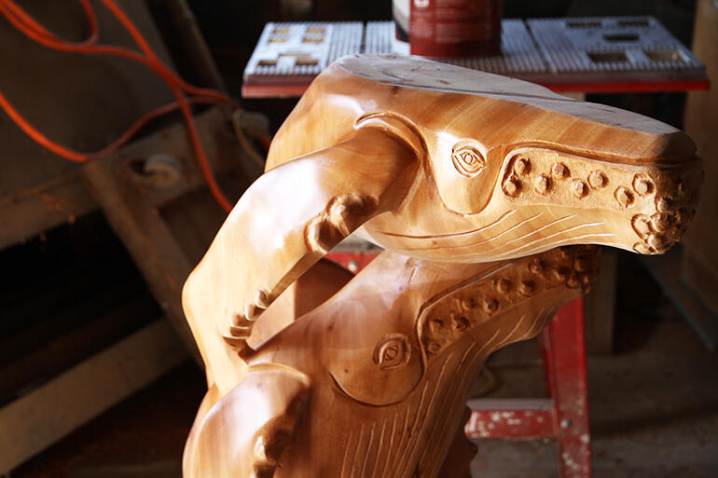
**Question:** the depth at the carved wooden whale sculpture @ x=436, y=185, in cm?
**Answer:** approx. 135.6 cm

